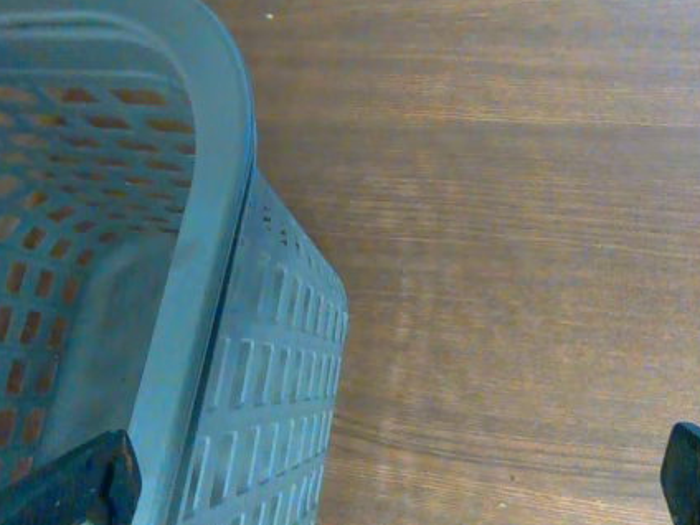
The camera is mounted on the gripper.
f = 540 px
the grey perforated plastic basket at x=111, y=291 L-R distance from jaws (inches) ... 9.8 to the left
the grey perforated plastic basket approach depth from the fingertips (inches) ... 12.8
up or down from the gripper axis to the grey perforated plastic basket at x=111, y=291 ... down
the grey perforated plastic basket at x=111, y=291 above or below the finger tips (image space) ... above
